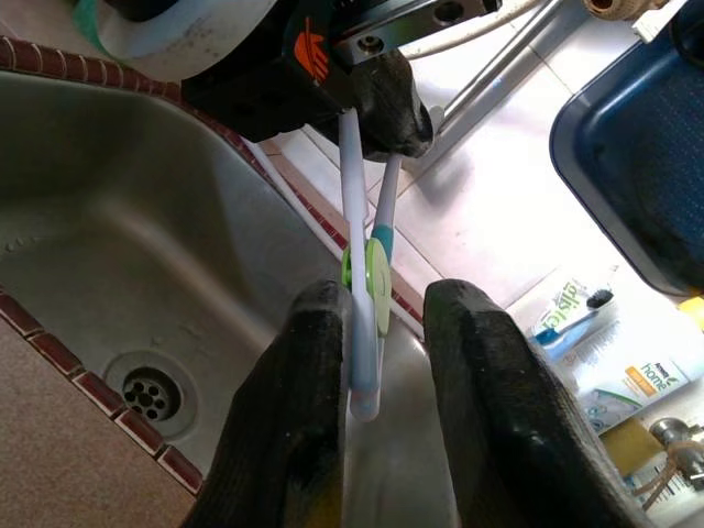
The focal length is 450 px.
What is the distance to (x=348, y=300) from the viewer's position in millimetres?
89

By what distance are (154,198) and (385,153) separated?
0.344m

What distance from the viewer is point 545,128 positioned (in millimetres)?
482

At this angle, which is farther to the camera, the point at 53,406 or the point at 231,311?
the point at 231,311

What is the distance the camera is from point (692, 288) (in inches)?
18.42

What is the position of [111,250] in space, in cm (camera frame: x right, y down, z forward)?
(-24.1, -1.2, 43.6)

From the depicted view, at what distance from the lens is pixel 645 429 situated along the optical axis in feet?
1.727

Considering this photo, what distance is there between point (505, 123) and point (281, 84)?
0.435m

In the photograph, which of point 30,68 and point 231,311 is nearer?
point 30,68

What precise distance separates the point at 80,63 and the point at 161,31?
0.933 ft

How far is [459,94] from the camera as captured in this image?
461 millimetres

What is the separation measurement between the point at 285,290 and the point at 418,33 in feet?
1.280

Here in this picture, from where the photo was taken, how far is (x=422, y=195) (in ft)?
1.704

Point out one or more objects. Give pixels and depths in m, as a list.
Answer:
- toothbrush (363, 289): 0.109 m

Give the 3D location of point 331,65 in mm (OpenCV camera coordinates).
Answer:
(-6, -52, 117)

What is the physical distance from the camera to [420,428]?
0.403m

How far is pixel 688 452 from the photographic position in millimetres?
506

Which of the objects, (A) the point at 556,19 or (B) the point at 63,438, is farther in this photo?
(A) the point at 556,19
